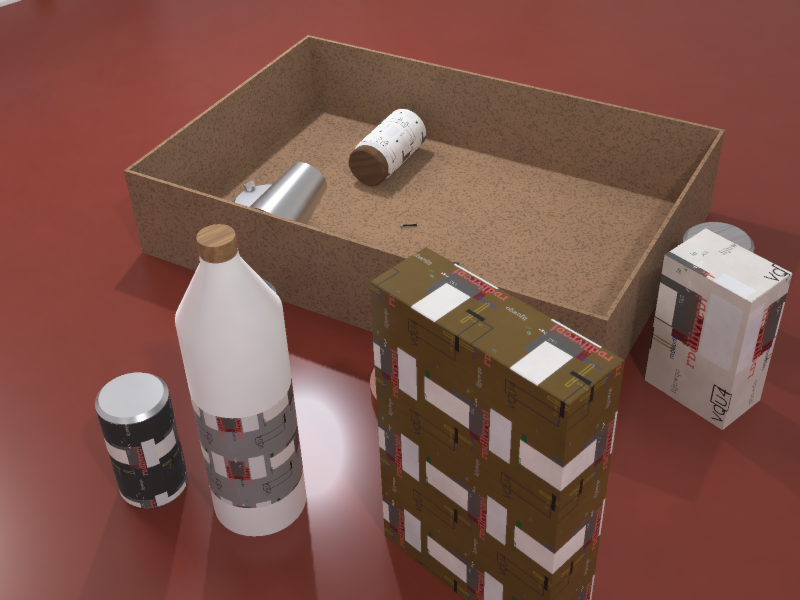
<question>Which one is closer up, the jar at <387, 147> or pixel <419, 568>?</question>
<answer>Looks like pixel <419, 568>.</answer>
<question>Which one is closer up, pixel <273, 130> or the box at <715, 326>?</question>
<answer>Looks like the box at <715, 326>.</answer>
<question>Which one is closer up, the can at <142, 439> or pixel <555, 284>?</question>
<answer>Looks like the can at <142, 439>.</answer>
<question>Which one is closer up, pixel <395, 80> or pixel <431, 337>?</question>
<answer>Looks like pixel <431, 337>.</answer>
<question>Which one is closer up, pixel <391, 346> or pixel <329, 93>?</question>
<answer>Looks like pixel <391, 346>.</answer>
